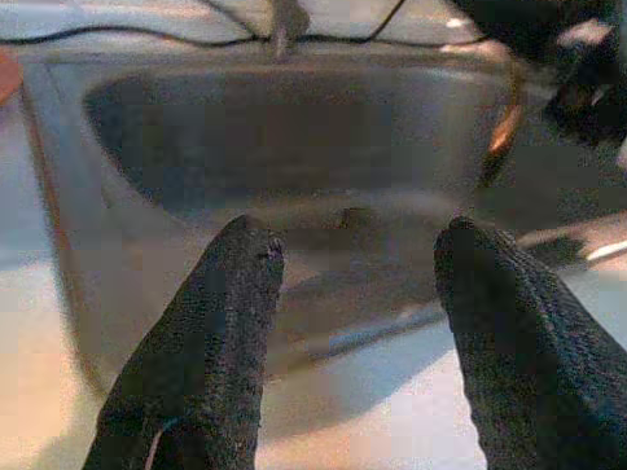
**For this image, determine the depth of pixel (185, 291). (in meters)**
Approximately 0.075m.

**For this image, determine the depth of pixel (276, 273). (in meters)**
Approximately 0.100m.

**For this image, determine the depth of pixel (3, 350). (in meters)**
Approximately 0.133m.

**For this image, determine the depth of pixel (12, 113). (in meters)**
Approximately 0.316m.

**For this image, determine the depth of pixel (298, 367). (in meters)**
Approximately 0.136m.

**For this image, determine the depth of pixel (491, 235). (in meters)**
Approximately 0.087m.

